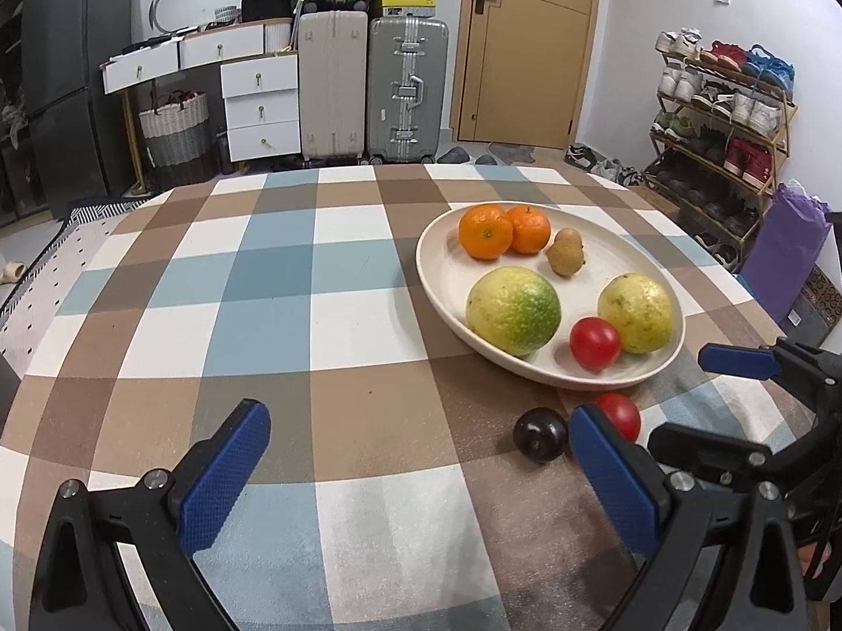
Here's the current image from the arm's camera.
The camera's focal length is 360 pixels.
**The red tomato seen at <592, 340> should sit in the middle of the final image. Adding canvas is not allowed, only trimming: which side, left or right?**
left

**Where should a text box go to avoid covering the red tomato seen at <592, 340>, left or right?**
left

